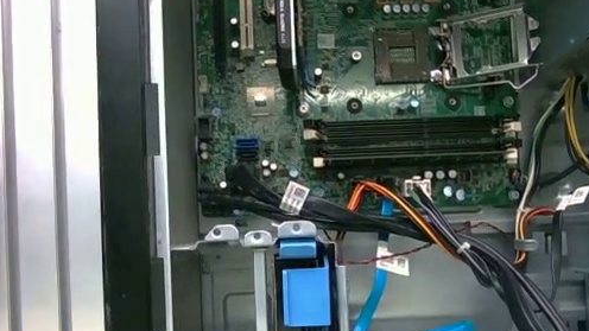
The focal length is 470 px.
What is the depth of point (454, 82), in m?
0.36
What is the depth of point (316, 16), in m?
0.36
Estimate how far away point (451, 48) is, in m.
0.35
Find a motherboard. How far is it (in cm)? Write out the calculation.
Pixel: (392, 38)
Opposite edges: (196, 69), (518, 69)
Size in the image = 518 - 196 = 322 px
Actual size ≈ 23.8 cm
Distance from the camera = focal length × actual size / size in the image = 470 × 23.8 / 322 = 34.7 cm
